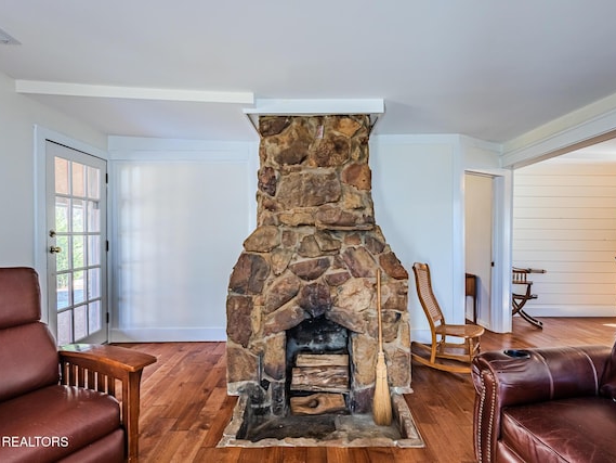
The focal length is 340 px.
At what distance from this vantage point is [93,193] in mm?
3435

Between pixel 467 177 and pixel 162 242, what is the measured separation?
383cm

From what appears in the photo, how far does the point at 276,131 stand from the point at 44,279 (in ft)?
6.95

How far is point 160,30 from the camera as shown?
1795mm

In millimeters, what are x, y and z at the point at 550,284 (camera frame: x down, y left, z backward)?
(760, -3476, -4826)

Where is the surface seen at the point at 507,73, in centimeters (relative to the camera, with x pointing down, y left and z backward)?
(-102, -129, -218)

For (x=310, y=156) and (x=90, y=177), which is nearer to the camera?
(x=310, y=156)

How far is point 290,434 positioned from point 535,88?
2912mm

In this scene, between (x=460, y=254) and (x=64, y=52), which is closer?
(x=64, y=52)

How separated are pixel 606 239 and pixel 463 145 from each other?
3.06 metres

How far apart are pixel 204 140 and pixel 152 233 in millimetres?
1119

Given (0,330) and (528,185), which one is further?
(528,185)

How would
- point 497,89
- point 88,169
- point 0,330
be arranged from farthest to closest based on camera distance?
point 88,169 > point 497,89 > point 0,330

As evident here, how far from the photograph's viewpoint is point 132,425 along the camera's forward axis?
1.61m

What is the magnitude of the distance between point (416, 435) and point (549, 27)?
2311 mm

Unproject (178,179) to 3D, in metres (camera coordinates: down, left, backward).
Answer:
(-0.55, 1.36, -3.66)

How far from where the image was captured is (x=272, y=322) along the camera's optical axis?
8.36ft

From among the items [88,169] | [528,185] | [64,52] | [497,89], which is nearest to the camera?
[64,52]

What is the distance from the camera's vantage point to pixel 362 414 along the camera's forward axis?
2486 mm

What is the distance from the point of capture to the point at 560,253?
481 cm

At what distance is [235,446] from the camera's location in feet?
6.38

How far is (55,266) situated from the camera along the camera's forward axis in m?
2.86

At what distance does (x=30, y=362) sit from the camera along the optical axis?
1688 mm
